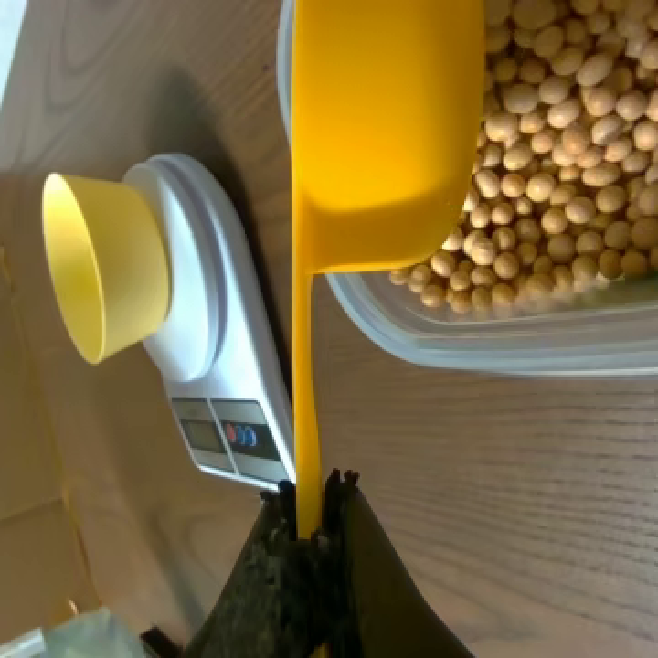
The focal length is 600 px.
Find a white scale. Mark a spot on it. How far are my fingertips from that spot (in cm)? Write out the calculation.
Where the fingertips would meet: pixel (296, 544), depth ≈ 9.5 cm
White scale: pixel (212, 346), depth ≈ 34.6 cm
Ahead = object depth − fingertip depth = 34.6 − 9.5 = 25.1 cm
Right of the fingertips ≈ -4.9 cm
Down from the fingertips ≈ -2.3 cm
Total distance = √(ahead² + right² + down²) = √(25.1² + (-4.9)² + (-2.3)²) = 25.7 cm
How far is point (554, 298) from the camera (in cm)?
13.8
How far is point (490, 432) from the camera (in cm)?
23.3
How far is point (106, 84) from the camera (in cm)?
47.7
